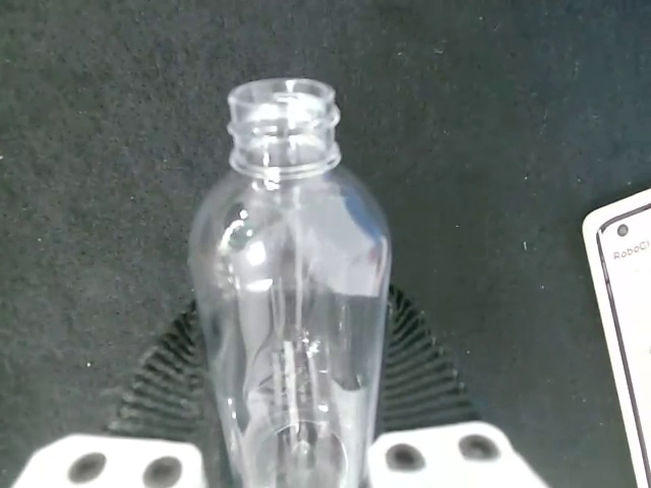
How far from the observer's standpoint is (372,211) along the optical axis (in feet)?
0.594

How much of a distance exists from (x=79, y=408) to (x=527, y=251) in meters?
0.190

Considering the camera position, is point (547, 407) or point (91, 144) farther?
point (547, 407)

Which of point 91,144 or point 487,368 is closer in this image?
point 91,144

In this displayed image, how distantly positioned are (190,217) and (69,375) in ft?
0.255

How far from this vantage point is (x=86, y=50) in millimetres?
162

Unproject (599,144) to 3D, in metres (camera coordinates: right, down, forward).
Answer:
(0.114, -0.038, 0.188)

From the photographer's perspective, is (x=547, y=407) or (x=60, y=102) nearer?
(x=60, y=102)

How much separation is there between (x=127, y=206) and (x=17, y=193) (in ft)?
0.124

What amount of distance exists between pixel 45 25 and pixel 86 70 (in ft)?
0.064

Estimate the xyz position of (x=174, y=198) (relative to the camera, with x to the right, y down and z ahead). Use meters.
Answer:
(-0.054, -0.015, 0.173)

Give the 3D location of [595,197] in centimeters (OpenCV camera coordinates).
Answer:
(11.4, -1.7, 19.1)

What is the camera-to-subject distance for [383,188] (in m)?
0.181

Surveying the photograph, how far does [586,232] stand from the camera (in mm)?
191

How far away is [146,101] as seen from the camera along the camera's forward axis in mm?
167

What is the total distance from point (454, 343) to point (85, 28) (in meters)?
0.184

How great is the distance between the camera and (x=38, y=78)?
0.529ft

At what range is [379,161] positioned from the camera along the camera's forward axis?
17.9 cm

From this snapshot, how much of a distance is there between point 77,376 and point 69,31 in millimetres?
127

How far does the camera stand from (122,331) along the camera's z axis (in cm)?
17.9

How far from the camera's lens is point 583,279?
0.643 feet
